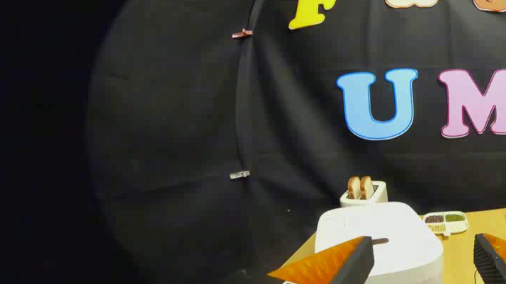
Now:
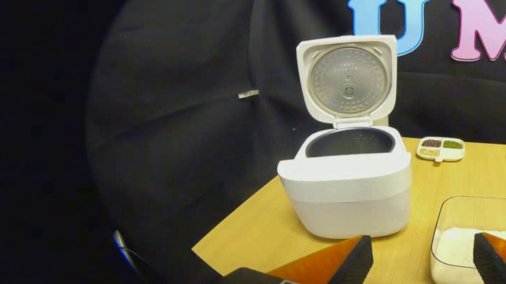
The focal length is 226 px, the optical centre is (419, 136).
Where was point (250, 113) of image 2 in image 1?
[243, 196]
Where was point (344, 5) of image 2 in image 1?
[333, 83]
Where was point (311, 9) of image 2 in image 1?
[299, 85]
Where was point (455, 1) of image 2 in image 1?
[441, 76]
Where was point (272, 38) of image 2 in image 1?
[259, 113]
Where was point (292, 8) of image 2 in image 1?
[278, 81]
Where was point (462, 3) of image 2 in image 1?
[447, 79]
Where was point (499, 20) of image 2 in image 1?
[483, 92]
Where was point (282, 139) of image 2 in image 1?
[276, 219]
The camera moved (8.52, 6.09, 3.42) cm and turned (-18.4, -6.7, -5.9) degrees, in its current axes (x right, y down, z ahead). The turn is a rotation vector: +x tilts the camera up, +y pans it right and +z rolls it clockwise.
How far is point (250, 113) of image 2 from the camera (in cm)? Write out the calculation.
Same point in image 1: (243, 196)
Lens distortion: too large to triangulate
Depth by eye ≈ 82.9 cm
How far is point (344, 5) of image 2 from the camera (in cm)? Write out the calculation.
Same point in image 1: (333, 83)
Lens distortion: too large to triangulate
Depth by eye ≈ 73.2 cm
